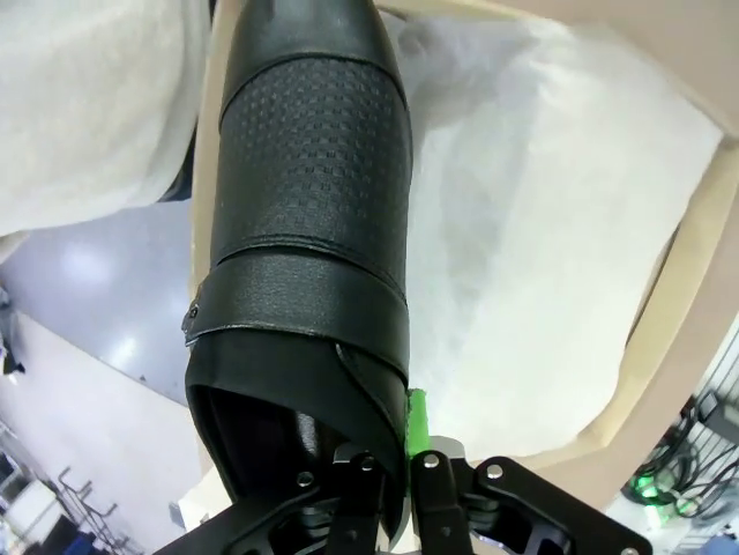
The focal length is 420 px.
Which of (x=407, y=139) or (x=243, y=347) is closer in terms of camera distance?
(x=243, y=347)

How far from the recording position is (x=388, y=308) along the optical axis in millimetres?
113

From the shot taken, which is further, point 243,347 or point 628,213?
point 628,213

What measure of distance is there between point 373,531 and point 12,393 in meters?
4.334

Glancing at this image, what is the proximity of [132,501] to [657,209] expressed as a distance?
12.305 ft

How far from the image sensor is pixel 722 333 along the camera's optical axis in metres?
0.332

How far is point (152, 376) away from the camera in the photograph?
2.051 m

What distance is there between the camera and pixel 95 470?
2.720 meters

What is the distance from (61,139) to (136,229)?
5.072 ft

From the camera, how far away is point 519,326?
0.909ft

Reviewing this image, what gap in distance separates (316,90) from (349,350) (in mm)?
77

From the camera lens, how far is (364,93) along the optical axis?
0.121 m

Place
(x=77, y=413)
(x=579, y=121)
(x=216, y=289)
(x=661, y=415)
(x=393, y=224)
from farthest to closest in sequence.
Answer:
(x=77, y=413)
(x=661, y=415)
(x=579, y=121)
(x=393, y=224)
(x=216, y=289)

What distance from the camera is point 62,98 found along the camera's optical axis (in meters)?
0.290

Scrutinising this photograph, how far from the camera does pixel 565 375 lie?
337mm

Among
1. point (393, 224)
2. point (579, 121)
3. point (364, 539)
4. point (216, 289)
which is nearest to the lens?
point (364, 539)

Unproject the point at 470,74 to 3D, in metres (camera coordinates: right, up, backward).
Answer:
(0.062, 0.129, -0.226)

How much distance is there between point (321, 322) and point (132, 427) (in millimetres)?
2730

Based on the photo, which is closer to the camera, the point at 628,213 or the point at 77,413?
the point at 628,213

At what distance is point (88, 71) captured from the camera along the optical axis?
296 mm

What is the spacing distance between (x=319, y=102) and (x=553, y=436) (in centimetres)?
37.7

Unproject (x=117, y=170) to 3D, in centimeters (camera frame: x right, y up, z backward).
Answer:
(-27.3, 12.7, -38.7)

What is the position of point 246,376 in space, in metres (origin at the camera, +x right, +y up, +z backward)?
(-0.028, -0.020, -0.092)
